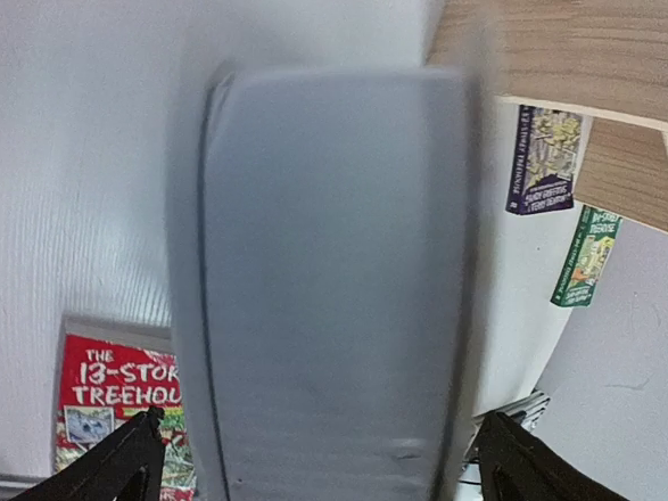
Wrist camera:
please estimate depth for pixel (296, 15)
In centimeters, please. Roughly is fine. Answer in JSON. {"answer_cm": 23}
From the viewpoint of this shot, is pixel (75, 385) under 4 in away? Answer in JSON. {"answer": false}
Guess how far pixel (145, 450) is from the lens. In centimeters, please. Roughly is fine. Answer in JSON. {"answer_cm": 8}
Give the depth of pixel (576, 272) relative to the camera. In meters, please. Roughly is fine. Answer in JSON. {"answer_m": 0.59}
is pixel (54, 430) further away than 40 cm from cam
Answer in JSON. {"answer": false}
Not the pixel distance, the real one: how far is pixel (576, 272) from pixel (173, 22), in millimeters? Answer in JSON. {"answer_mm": 684}
